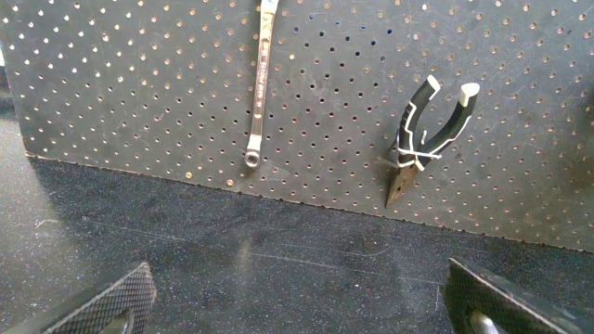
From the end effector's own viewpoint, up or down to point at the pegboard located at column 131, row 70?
Up.

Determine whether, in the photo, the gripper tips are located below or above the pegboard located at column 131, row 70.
Below.

